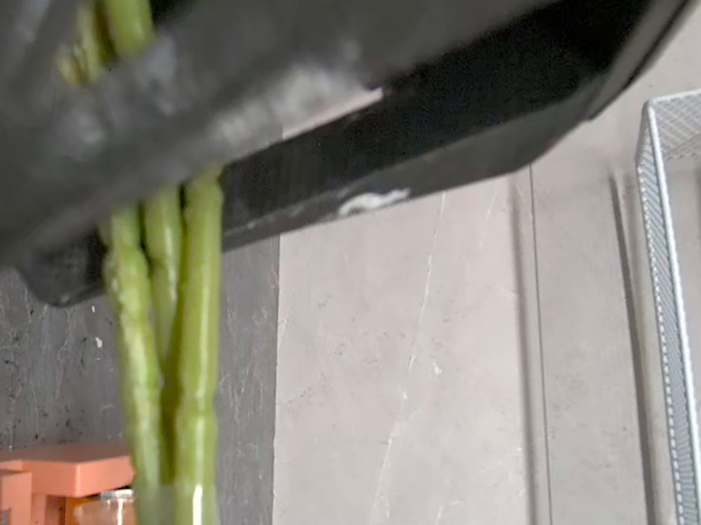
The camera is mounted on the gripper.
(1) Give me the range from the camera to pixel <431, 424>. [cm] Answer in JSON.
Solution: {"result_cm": 56.9}
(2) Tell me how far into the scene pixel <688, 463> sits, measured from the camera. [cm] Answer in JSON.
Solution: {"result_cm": 45.7}
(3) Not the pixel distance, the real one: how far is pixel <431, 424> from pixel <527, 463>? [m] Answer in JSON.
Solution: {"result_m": 0.080}
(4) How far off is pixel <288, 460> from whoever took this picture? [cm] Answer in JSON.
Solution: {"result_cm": 57.4}
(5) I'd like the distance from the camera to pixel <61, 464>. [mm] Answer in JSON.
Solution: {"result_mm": 178}
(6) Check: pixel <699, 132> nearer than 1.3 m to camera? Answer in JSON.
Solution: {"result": true}
